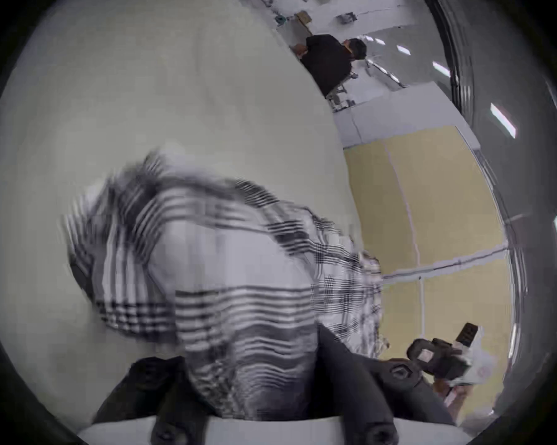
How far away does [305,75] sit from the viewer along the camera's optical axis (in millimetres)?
631

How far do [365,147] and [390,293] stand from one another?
1020 mm

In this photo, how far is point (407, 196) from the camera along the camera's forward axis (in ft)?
2.904

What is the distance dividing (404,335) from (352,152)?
4.186 ft

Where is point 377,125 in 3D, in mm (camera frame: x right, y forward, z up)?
(1036, 1457, 1005)

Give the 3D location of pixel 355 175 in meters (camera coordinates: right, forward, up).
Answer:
(0.540, 1.137, 0.329)

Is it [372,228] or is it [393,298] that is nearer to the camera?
[393,298]

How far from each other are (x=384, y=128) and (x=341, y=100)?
2.474 meters

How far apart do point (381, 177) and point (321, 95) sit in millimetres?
646

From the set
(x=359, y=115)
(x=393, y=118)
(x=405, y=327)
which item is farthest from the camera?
(x=359, y=115)

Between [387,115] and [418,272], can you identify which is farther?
[387,115]

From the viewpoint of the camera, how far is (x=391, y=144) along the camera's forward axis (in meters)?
1.024

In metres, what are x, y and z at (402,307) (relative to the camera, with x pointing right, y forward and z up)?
(0.672, 0.718, -0.456)

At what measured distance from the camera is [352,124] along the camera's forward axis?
5.413 feet

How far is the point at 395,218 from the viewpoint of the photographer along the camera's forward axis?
897mm

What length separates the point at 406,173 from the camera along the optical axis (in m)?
0.919

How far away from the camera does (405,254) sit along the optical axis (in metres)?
0.803

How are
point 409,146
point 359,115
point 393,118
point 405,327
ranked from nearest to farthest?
point 405,327 → point 409,146 → point 393,118 → point 359,115

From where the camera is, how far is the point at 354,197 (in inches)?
43.22

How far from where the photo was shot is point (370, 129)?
1.506 metres

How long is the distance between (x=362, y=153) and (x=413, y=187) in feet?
1.493

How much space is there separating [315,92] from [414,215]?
857 mm

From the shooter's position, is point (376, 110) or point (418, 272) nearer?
point (418, 272)
